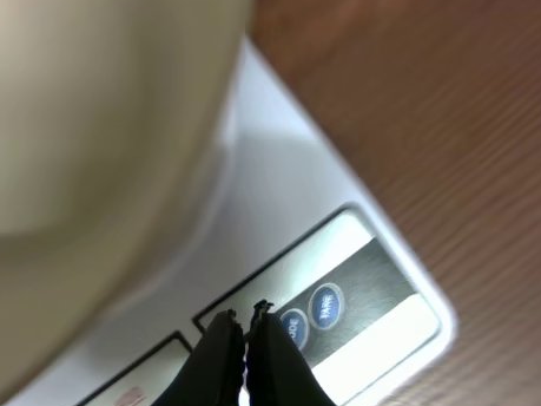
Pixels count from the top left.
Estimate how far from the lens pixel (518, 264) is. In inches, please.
5.9 in from the camera.

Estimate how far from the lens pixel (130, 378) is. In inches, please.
5.0 in from the camera.

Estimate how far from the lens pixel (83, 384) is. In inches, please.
5.0 in from the camera.

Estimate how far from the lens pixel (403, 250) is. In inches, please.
5.2 in from the camera.

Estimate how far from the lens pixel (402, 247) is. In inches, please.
5.2 in from the camera.

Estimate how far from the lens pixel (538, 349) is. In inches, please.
5.8 in from the camera.

